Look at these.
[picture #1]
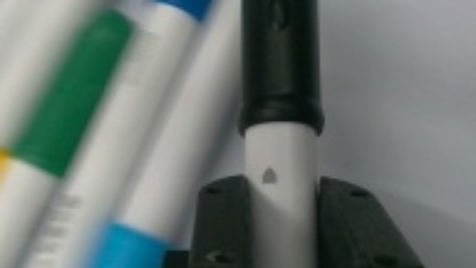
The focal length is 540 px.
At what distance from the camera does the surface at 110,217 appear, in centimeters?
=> 13.0
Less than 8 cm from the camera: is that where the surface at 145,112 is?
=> No.
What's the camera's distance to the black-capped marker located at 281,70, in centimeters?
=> 9.6
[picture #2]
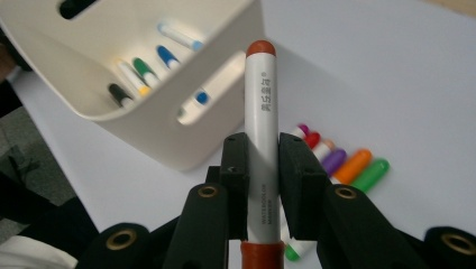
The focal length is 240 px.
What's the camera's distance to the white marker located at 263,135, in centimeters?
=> 9.7
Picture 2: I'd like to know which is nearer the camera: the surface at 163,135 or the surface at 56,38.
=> surface at 163,135
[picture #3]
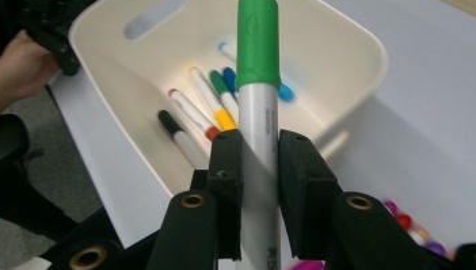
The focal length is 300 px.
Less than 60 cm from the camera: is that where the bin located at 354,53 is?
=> Yes.
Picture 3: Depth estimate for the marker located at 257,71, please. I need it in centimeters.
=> 10.0
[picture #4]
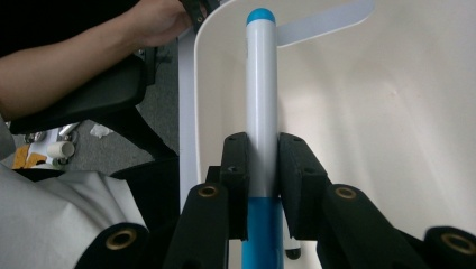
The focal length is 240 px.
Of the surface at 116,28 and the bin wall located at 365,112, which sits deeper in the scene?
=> surface at 116,28
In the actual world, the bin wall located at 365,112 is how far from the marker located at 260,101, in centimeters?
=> 19.7
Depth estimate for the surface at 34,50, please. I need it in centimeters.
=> 34.5
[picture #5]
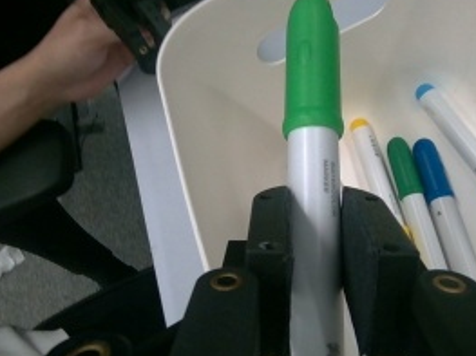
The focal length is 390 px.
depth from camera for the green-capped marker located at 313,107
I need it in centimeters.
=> 9.7
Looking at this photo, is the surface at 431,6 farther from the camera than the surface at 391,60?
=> No.
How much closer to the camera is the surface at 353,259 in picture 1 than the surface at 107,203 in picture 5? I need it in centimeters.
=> 116.5
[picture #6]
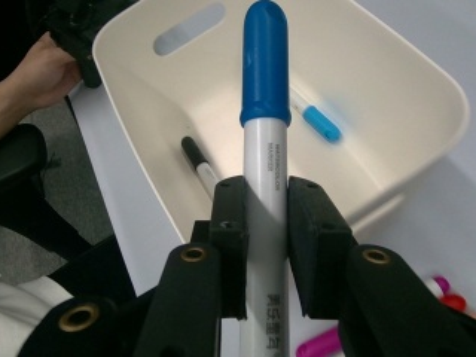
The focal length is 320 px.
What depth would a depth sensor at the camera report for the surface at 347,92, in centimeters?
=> 31.0
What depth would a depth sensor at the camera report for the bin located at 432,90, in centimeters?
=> 20.3
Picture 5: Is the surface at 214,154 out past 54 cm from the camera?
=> No.
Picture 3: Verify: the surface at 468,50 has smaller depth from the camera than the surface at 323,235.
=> No.
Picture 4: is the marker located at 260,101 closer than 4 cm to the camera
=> No.
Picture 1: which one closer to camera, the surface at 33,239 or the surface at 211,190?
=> surface at 211,190
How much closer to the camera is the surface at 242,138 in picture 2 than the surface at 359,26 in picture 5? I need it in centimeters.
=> 13.7
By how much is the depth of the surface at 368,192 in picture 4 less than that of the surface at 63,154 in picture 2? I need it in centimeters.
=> 11.4
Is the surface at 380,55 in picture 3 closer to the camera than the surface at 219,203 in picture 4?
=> No.
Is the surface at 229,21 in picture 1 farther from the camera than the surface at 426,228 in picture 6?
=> No.
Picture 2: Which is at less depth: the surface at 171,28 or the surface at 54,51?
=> surface at 54,51
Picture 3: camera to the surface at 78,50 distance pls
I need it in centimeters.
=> 26.7
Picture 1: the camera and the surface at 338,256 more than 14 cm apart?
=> No.
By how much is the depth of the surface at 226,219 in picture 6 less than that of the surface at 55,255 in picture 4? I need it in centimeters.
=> 23.3
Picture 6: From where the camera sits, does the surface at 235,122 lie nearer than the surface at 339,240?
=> No.
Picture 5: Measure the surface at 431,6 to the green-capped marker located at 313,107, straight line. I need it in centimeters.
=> 18.6
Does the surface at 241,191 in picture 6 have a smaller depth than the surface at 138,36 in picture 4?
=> Yes.
